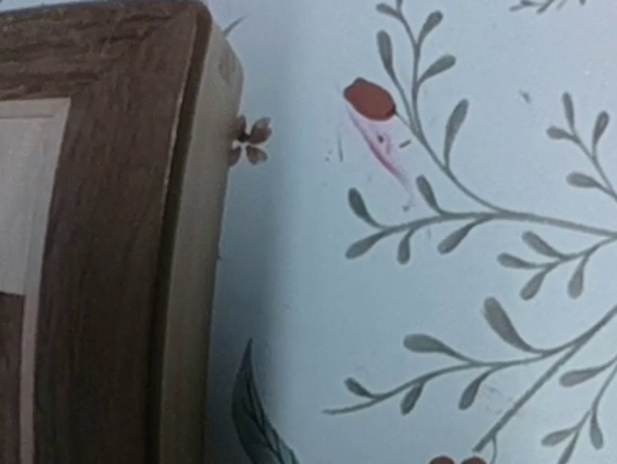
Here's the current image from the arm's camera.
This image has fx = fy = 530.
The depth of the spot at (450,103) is 10.0 centimetres.
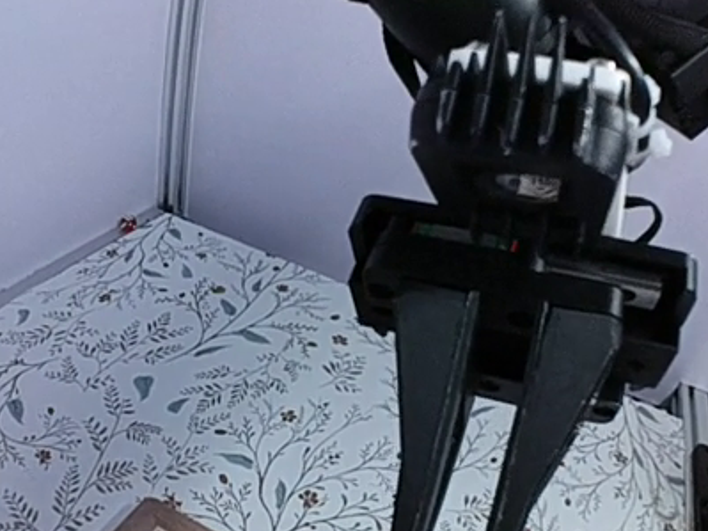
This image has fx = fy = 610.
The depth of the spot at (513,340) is 16.5 centimetres.
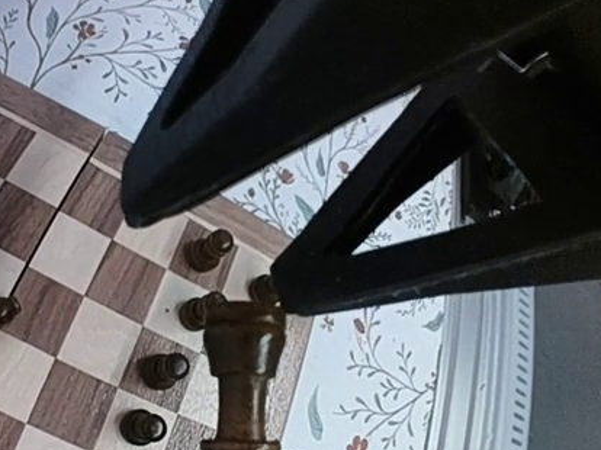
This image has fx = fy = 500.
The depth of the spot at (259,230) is 26.6 centimetres.
